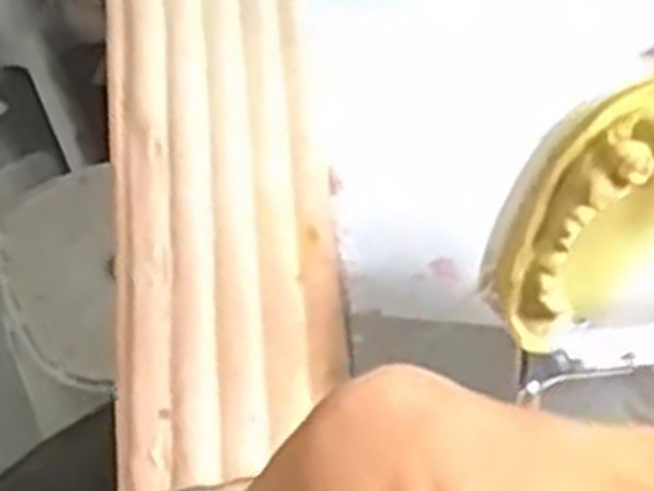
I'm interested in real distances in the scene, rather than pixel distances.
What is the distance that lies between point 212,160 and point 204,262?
0.04 meters

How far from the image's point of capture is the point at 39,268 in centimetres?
107.5

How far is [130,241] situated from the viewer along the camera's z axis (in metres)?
0.34

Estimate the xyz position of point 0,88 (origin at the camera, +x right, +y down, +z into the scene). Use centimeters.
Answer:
(-39.1, -18.7, 149.6)

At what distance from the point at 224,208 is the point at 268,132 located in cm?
3.1

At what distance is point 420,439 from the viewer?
0.16 meters

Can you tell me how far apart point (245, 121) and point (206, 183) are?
0.085 feet

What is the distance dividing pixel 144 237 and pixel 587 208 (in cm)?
14.5

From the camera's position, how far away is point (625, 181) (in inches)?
9.32

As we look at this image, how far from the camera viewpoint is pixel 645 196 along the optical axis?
25.9cm

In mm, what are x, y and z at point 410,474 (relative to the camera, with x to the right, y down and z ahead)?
(11, 30, 159)

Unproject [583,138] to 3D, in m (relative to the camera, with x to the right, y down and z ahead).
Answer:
(0.051, -0.021, 0.247)

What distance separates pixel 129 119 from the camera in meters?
0.37

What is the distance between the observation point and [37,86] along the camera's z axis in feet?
5.05

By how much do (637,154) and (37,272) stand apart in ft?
2.94

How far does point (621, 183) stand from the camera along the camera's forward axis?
0.24 m

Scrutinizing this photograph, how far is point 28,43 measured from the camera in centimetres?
148.9
